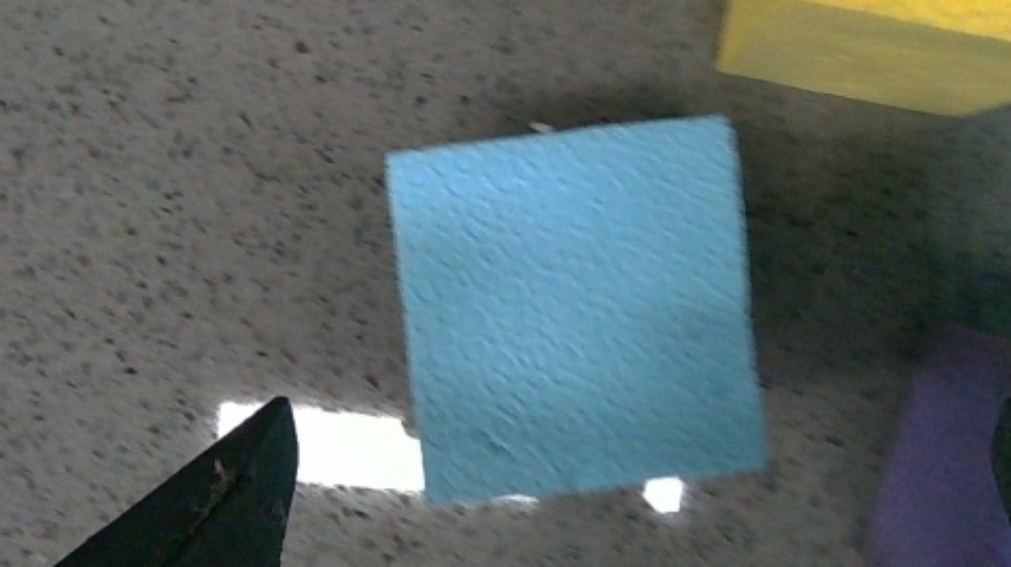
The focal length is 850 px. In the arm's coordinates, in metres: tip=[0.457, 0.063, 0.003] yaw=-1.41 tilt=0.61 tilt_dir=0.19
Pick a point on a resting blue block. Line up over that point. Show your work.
Resting blue block: at (574, 262)
Going straight down, the gripper lands at: (613, 395)
Error right in the image ~ -0.006 m
Error up in the image ~ 0.020 m
Image right, in the arm's axes = (cos(yaw), sin(yaw)) = (cos(-1.41), sin(-1.41)) = (0.160, -0.987)
Image up, in the arm's axes = (-sin(yaw), cos(yaw)) = (0.987, 0.160)
Move = error right * image right + error up * image up = -0.006 * (0.160, -0.987) + 0.020 * (0.987, 0.160) = (0.019, 0.009) m
Target = tip + move = (0.457, 0.063) + (0.019, 0.009) = (0.476, 0.072) m
Length of the move = sqrt(0.019**2 + 0.009**2) = 0.021 m
Lined up already (within 0.02 m)? 0.021 >= 0.02, so no
